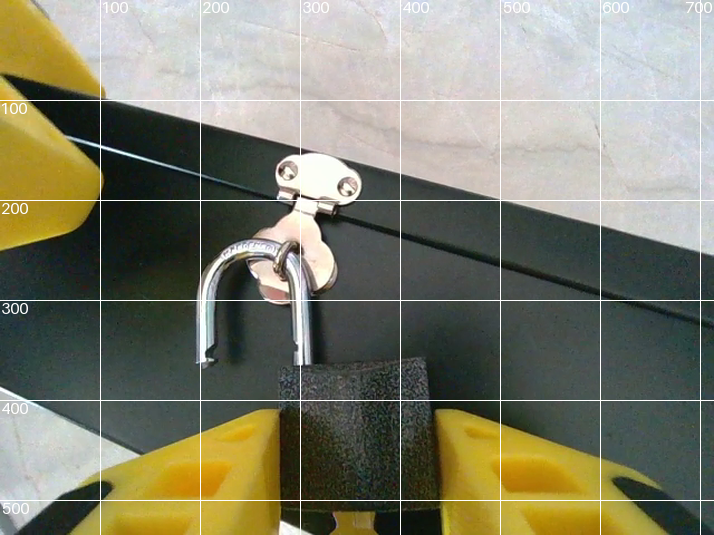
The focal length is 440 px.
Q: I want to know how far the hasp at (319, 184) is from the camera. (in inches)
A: The camera is 4.2 inches from the hasp at (319, 184).
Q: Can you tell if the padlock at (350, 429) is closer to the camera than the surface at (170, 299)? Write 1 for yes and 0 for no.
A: 1
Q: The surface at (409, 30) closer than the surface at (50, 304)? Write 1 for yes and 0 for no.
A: 0
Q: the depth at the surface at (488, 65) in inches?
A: It's about 12.1 inches away.
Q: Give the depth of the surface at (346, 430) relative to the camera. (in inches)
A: Around 3.4 inches.
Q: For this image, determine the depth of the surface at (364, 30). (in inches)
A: About 12.9 inches from the camera.
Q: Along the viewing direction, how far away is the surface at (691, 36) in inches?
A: Depth: 11.3 inches.
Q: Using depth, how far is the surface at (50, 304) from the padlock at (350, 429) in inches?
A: roughly 3.5 inches
